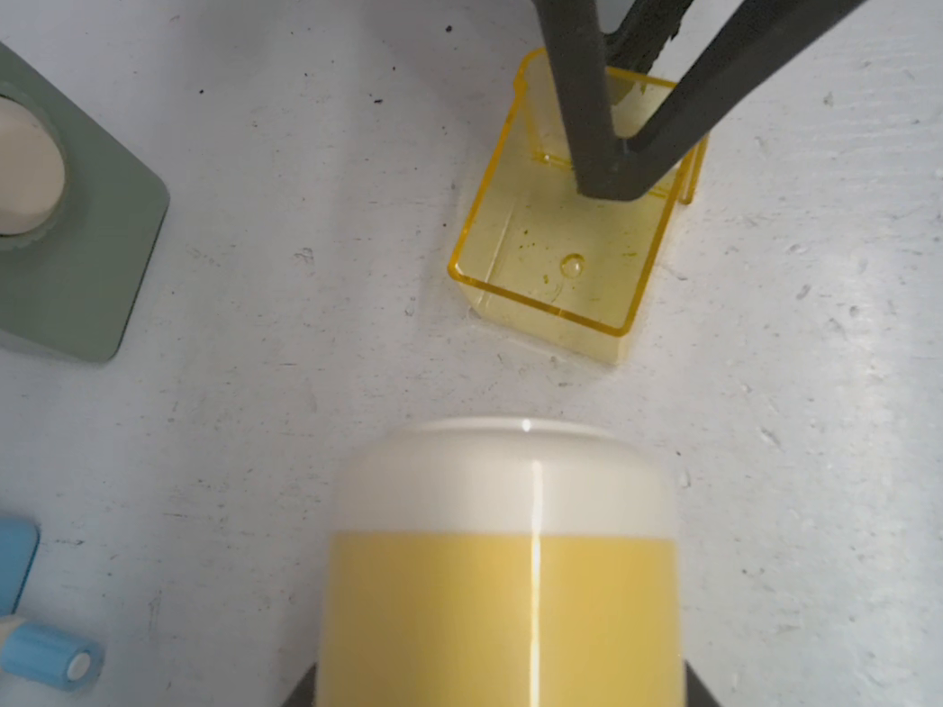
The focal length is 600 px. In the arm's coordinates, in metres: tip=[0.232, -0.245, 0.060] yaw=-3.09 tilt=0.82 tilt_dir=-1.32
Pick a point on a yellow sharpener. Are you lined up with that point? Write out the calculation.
Yellow sharpener: pixel (504, 556)
Spot straight below the gripper: (467, 671)
Offset right in the picture ≈ 0.011 m
Offset up in the picture ≈ 0.016 m
Picture right, in the arm's axes = (cos(yaw), sin(yaw)) = (cos(-3.09), sin(-3.09)) = (-0.999, -0.052)
Picture up, in the arm's axes = (-sin(yaw), cos(yaw)) = (0.052, -0.999)
Move = offset right * picture right + offset up * picture up = 0.011 * (-0.999, -0.052) + 0.016 * (0.052, -0.999) = (-0.010, -0.017) m
Target = tip + move = (0.232, -0.245) + (-0.010, -0.017) = (0.222, -0.262) m
Distance to move = sqrt((-0.010)^2 + (-0.017)^2) = 0.01972 m
Lined up (within 0.02 m)? 0.01972 < 0.02, so yes
